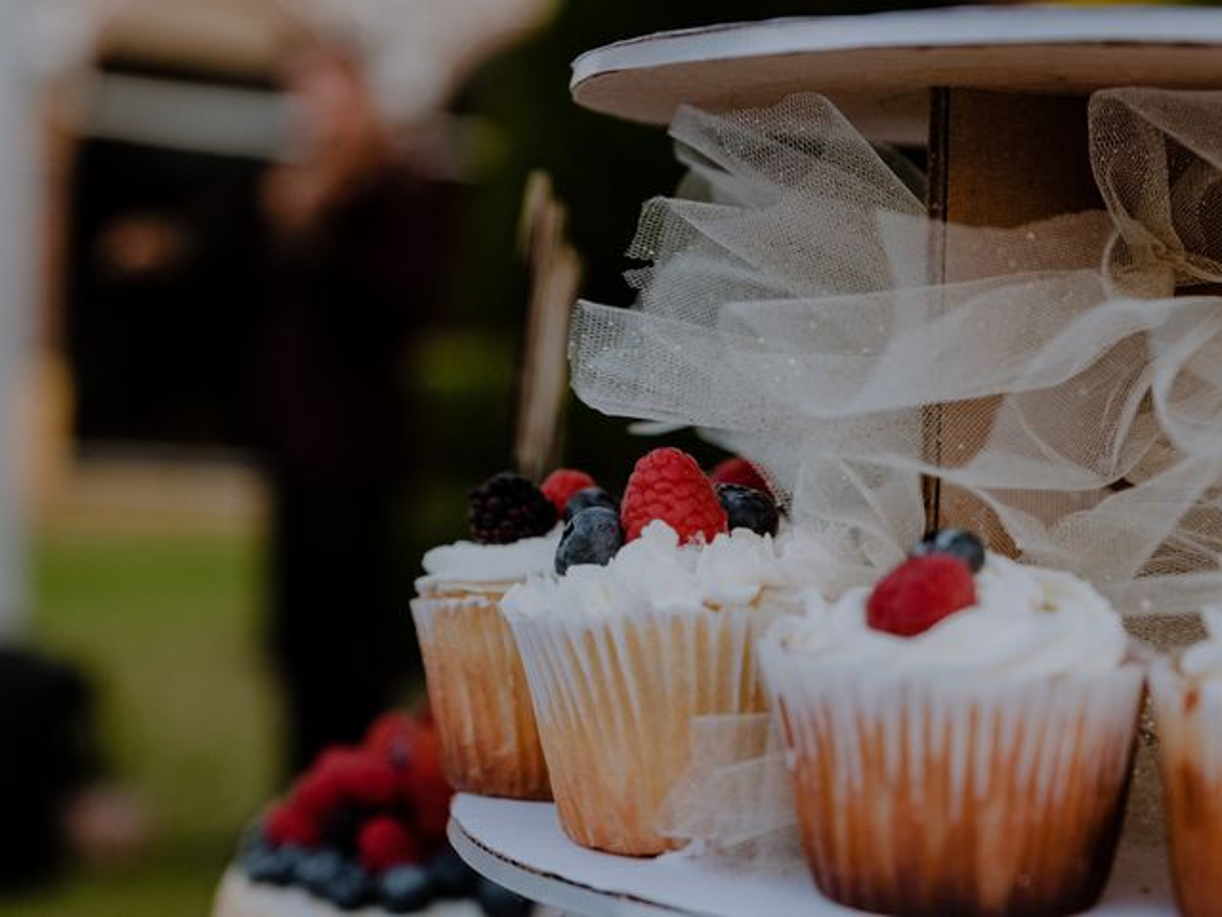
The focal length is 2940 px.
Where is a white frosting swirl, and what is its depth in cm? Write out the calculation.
Position in the image: (976, 631)
Opposite edges: (778, 635), (1121, 623)
Apparent span = sqrt((1121 - 778)^2 + (635 - 623)^2) = 343 px
True span: about 6.7 cm
Depth = focal length * true span / apparent span = 2940 * 6.7 / 343 = 57.4 cm
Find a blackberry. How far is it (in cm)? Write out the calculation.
Position in the image: (508, 511)
Opposite edges: (470, 511), (554, 509)
Apparent span = sqrt((554 - 470)^2 + (511 - 509)^2) = 84 px
True span: about 2.0 cm
Depth = focal length * true span / apparent span = 2940 * 2.0 / 84 = 70.0 cm
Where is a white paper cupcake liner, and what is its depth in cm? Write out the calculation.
Position in the image: (632, 709)
Opposite edges: (562, 824), (694, 612)
Apparent span = sqrt((694 - 562)^2 + (824 - 612)^2) = 250 px
True span: about 5.3 cm
Depth = focal length * true span / apparent span = 2940 * 5.3 / 250 = 62.3 cm
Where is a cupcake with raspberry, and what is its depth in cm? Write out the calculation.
Position in the image: (650, 640)
Opposite edges: (573, 839), (711, 484)
Apparent span = sqrt((711 - 573)^2 + (839 - 484)^2) = 381 px
True span: about 8.1 cm
Depth = focal length * true span / apparent span = 2940 * 8.1 / 381 = 62.5 cm
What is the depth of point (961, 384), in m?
0.612
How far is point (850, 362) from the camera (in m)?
0.620
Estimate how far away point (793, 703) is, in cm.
58.2
